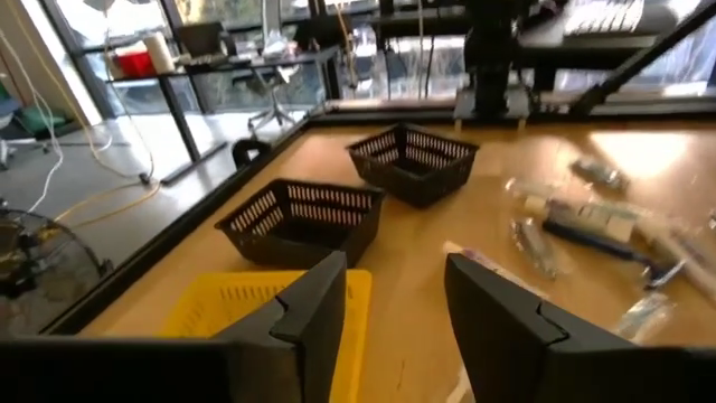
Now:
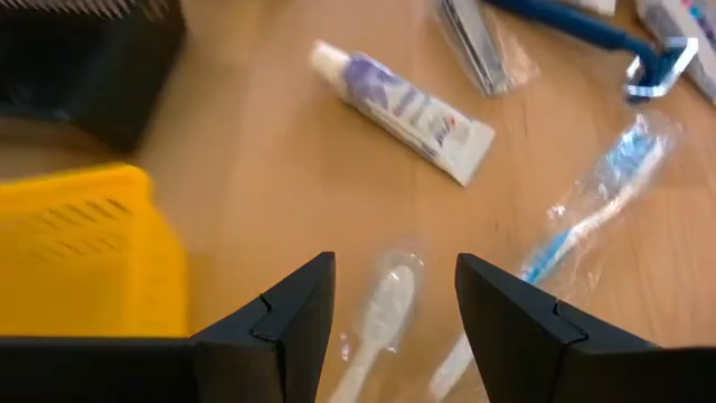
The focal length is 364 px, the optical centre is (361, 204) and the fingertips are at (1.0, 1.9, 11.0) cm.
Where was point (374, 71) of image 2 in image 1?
[476, 256]
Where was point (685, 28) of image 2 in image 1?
[675, 252]
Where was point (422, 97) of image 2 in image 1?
[503, 271]
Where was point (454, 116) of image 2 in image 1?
[523, 284]
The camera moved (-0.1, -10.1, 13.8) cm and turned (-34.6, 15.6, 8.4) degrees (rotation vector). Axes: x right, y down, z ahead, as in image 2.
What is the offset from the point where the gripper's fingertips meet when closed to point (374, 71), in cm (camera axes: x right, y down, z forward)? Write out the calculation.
Match in image 1: (476, 256)
Lens distortion: small
Without the rotation = (476, 256) rotated by (34.6, -15.6, -8.4) degrees = (367, 13)
Shift in y = 13 - 71 = -58 px
Pixels from centre = 13 - 204 = -191 px
Depth = (focal length · move down - pixels from centre · move ahead) / shift = (364 · (-10.1) - (-191) · 13.8) / (-58) = (-3676.4 - (-2635.8)) / (-58) = -1040.6 / (-58) = 17.9 cm
Right of the camera = (x - centre x) · depth / focal length = (374 - 361) · 17.9 / 364 = 0.6 cm
Down from the camera = (y - centre y) · depth / focal length = (71 - 204) · 17.9 / 364 = -6.5 cm
From the fingertips = (right, down, depth) - fingertips = (0.6, -6.5, 17.9) - (1.0, 1.9, 11.0) = (-0.4, -8.4, 6.9) cm
Is that point where the fingertips would close? no
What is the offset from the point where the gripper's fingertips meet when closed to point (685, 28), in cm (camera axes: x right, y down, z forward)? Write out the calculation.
Match in image 1: (675, 252)
Lens distortion: small
Without the rotation = (675, 252) rotated by (34.6, -15.6, -8.4) degrees = (548, -11)
Shift in x = 548 - 685 = -137 px
Pixels from centre = 548 - 361 = 187 px
Depth = (focal length · move right - pixels from centre · move ahead) / shift = (364 · (-0.1) - 187 · 13.8) / (-137) = (-36.4 - 2580.6) / (-137) = -2617 / (-137) = 19.1 cm
Right of the camera ≈ 17.2 cm
Down from the camera ≈ -9.4 cm
From the fingertips = (right, down, depth) - fingertips = (17.2, -9.4, 19.1) - (1.0, 1.9, 11.0) = (16.2, -11.3, 8.1) cm
Is that point where the fingertips would close? no
